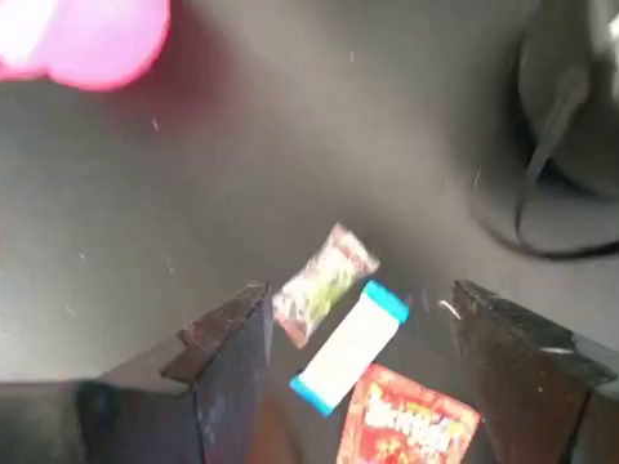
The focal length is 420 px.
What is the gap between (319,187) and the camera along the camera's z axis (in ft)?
0.935

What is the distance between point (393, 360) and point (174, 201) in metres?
0.188

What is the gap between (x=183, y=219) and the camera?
30.0cm

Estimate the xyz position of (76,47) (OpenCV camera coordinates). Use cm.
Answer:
(-13.2, -10.5, 24.0)

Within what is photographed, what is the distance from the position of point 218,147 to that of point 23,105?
15.7 cm

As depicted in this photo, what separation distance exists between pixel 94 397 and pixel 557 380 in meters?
0.065

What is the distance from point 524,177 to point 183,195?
0.757ft

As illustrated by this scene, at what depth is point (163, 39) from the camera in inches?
11.82

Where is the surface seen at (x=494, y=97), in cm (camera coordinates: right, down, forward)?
(12.1, -8.8, 26.7)

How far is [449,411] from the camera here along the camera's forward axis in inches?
10.73

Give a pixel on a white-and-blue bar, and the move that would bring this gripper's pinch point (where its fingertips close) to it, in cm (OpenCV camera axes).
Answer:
[350,348], offset (1.3, 6.0, 17.0)

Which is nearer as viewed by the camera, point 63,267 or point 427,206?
point 427,206

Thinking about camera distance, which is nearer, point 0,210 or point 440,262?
point 440,262

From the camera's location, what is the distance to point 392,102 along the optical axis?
0.277 meters

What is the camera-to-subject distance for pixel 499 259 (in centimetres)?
26.8

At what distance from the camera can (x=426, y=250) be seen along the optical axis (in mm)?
275

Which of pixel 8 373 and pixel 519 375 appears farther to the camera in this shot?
pixel 8 373

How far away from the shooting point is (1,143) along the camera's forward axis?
323mm
